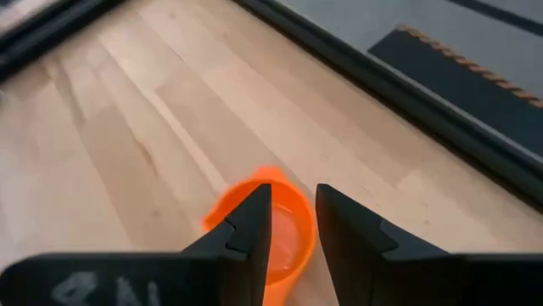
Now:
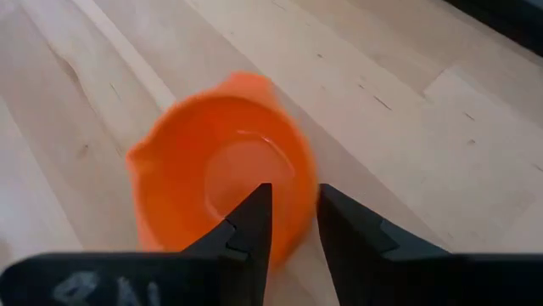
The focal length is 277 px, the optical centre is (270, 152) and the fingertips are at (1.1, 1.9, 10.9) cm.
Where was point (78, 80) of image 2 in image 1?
[152, 162]
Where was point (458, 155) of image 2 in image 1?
[418, 231]
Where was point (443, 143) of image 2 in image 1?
[408, 222]
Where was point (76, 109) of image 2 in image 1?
[151, 183]
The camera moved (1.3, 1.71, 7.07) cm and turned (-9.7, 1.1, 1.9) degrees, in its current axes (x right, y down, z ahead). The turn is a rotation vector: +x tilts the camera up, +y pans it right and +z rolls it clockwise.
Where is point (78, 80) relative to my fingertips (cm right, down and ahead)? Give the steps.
Same point in image 1: (152, 162)
Lens distortion: small
Corrected for the turn = (152, 162) rotated by (9.7, -1.1, -1.9) degrees = (144, 119)
Shift in x = 144 - 78 = 66 px
Pixels from centre = 144 - 270 = -126 px
Depth = (focal length * move right - pixels from centre * move ahead) / shift = (277 * 1.3 - (-126) * 7.07) / 66 = (360.1 - (-890.82)) / 66 = 1250.92 / 66 = 19.0 cm
Right of the camera = (x - centre x) * depth / focal length = (78 - 270) * 19.0 / 277 = -13.2 cm
Down from the camera = (y - centre y) * depth / focal length = (80 - 152) * 19.0 / 277 = -4.9 cm
Offset = (right, down, depth) - fingertips = (-13.2, -4.9, 19.0) - (1.1, 1.9, 10.9) = (-14.3, -6.8, 8.1) cm
If I closed now, would that point be between the fingertips? no
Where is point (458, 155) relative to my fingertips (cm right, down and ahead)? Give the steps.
Same point in image 1: (418, 231)
Lens distortion: small
Corrected for the turn = (418, 231) rotated by (9.7, -1.1, -1.9) degrees = (408, 177)
Shift in x = 408 - 458 = -50 px
Pixels from centre = 408 - 270 = 138 px
Depth = (focal length * move right - pixels from centre * move ahead) / shift = (277 * 1.3 - 138 * 7.07) / (-50) = (360.1 - 975.66) / (-50) = -615.56 / (-50) = 12.3 cm
Right of the camera ≈ 8.5 cm
Down from the camera ≈ 0.2 cm
Offset = (right, down, depth) - fingertips = (8.5, 0.2, 12.3) - (1.1, 1.9, 10.9) = (7.4, -1.7, 1.4) cm
If I closed now, would that point be between the fingertips? no
